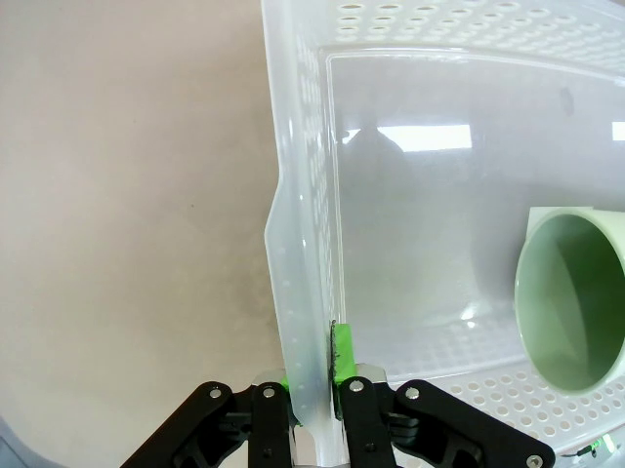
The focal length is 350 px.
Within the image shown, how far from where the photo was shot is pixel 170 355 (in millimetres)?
201

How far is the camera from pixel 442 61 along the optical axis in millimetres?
156

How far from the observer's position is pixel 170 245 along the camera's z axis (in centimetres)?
17.6

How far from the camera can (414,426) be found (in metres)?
0.088

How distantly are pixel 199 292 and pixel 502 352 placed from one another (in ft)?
0.676

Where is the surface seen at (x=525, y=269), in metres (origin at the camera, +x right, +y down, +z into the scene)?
(0.137, 0.017, 0.190)

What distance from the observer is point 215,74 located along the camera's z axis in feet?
0.493

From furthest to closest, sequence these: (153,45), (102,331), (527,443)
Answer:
(102,331) → (153,45) → (527,443)

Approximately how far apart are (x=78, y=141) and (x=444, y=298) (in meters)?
0.223

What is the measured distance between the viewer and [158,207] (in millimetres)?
168

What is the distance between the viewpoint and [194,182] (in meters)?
0.167

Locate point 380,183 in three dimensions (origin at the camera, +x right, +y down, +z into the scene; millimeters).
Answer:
(39, -30, 177)

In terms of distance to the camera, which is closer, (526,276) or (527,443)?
(527,443)

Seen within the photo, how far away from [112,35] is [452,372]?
11.32 inches

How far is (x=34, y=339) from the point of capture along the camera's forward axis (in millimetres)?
191

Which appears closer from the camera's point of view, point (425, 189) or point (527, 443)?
point (527, 443)

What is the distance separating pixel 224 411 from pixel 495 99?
19.1cm

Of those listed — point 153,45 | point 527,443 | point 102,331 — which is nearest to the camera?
point 527,443

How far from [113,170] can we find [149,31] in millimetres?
72

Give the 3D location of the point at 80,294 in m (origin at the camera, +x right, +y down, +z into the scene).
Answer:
(-0.134, 0.032, 0.181)

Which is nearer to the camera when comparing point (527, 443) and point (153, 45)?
point (527, 443)

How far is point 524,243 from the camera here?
199mm

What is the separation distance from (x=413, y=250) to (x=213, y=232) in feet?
0.352
